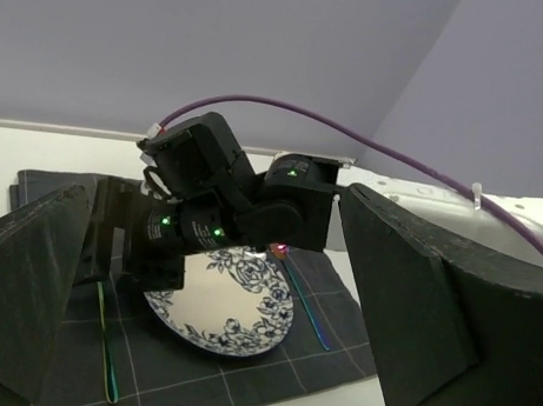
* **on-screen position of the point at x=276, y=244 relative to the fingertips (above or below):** below
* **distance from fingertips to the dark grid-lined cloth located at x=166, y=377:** 40.5 cm
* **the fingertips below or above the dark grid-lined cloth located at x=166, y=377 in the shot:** above
